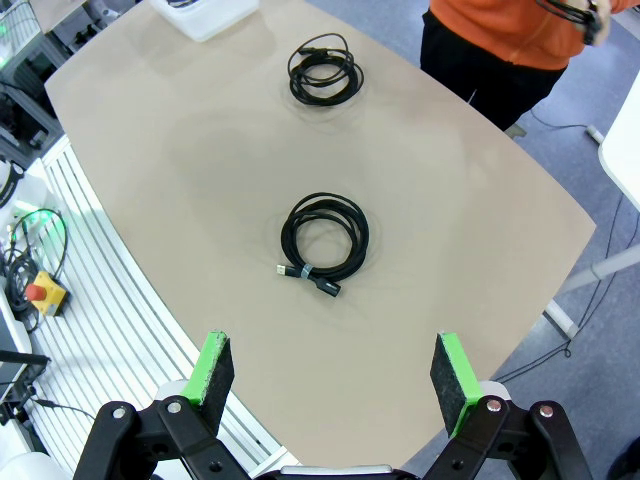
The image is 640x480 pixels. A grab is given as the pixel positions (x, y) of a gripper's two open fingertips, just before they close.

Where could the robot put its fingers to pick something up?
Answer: [[342, 238], [374, 229]]

